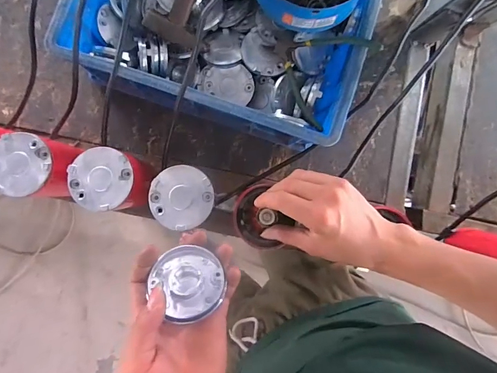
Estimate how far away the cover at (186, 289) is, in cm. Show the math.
Edge pixels: (146, 284), (227, 284)
Physical size ≈ 7.8 cm
Apparent size = 227 − 146 = 81 px
Focal length ≈ 350 px
Distance = focal length × physical size / apparent size = 350 × 7.8 / 81 = 33.7 cm
